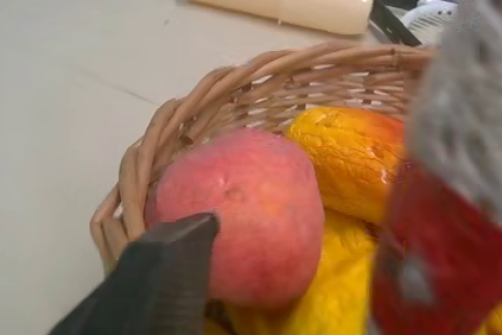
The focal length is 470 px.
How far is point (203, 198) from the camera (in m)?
0.14
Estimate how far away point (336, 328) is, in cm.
13.9
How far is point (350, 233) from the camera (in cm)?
19.2
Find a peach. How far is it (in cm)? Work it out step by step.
Position in the image: (249, 176)
Edges: (192, 150), (309, 283)
Apparent size = sqrt((309 - 192)^2 + (283 - 150)^2) = 177 px
Physical size ≈ 5.8 cm
Depth = focal length * physical size / apparent size = 470 * 5.8 / 177 = 15.4 cm
